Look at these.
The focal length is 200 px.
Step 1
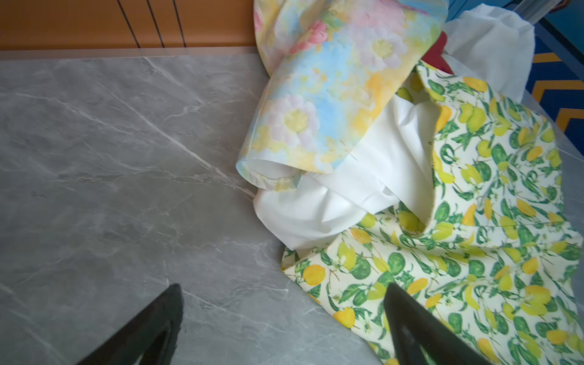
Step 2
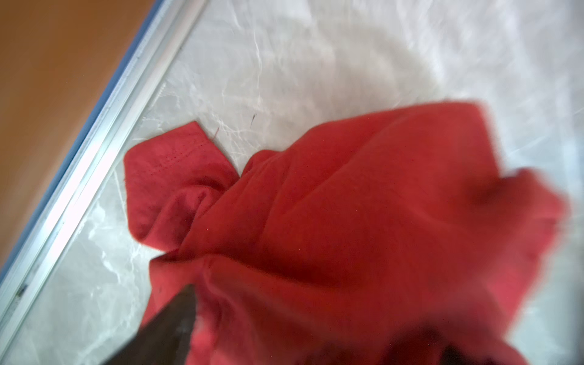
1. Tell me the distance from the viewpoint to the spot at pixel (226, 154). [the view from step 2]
17.4 centimetres
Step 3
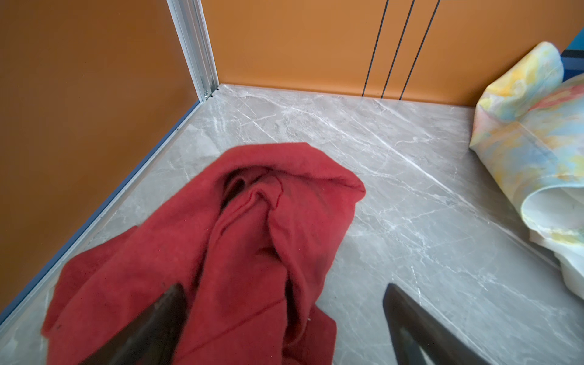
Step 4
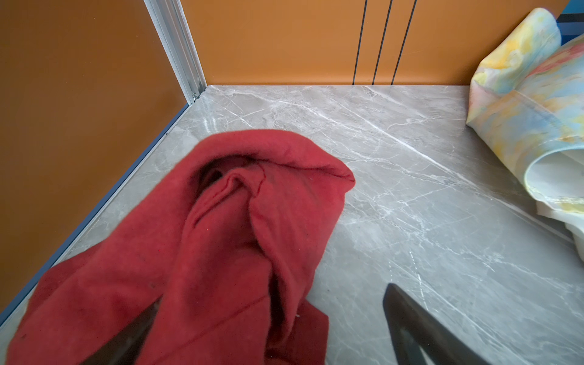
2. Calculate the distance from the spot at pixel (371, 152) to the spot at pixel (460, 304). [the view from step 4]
16.0 centimetres
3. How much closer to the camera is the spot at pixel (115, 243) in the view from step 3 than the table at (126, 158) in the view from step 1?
5.6 centimetres
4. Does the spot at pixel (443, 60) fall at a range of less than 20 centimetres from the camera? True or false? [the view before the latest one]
false
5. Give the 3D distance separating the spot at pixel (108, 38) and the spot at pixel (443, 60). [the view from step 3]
51.5 centimetres
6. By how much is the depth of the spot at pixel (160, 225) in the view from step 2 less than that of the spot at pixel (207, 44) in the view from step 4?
26.3 centimetres
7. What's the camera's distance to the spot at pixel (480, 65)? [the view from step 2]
18.1 centimetres
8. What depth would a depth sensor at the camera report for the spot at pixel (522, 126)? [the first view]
23.2 centimetres
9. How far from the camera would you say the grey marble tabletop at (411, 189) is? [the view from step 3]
24.5 centimetres
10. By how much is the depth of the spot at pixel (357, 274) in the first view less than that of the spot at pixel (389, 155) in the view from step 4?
4.8 centimetres
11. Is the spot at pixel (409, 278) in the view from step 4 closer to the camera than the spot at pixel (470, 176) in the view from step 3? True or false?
true
